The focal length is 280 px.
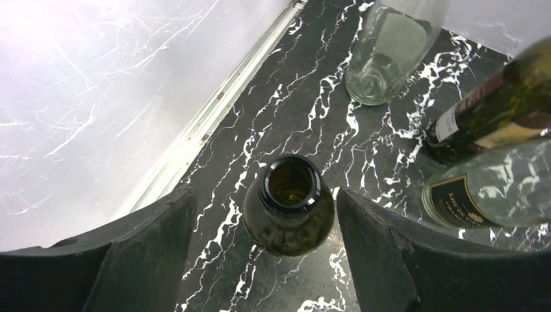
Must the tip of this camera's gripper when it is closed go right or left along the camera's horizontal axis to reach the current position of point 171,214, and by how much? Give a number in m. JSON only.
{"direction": "left", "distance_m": 0.037}

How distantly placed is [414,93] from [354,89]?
108 millimetres

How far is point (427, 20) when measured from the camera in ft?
0.935

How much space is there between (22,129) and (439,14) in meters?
0.413

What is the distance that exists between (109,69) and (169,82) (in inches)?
3.74

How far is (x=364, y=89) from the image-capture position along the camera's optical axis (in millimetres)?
396

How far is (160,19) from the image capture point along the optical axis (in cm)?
30.8

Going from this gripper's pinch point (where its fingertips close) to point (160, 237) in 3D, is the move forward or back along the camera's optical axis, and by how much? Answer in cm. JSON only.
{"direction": "back", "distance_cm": 4.9}

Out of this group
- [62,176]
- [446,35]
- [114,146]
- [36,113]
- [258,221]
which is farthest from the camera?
[446,35]

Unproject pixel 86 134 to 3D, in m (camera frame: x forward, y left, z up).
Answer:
(0.307, 0.203, 0.027)

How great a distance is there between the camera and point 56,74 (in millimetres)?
244

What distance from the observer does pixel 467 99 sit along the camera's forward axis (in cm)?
31.8

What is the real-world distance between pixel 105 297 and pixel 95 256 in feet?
0.039

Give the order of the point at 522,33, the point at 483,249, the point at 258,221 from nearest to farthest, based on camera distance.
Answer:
the point at 483,249 → the point at 258,221 → the point at 522,33

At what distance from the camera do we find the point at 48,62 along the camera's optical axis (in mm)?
232

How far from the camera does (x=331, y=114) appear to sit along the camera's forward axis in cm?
43.8

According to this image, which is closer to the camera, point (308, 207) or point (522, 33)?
point (308, 207)

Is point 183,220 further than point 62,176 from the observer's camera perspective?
No

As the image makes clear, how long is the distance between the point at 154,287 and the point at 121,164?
333mm

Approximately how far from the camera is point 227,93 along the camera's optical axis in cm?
45.9

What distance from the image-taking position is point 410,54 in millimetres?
323

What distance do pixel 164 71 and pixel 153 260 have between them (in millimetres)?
317

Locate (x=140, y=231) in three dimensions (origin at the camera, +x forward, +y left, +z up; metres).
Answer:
(0.086, 0.040, -0.022)

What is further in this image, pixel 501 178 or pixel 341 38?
pixel 341 38

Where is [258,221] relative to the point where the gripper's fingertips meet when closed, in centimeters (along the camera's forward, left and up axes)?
(5.3, 0.6, -2.7)

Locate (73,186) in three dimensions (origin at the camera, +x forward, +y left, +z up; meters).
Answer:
(0.331, 0.234, -0.033)

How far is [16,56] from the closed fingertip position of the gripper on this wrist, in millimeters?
221
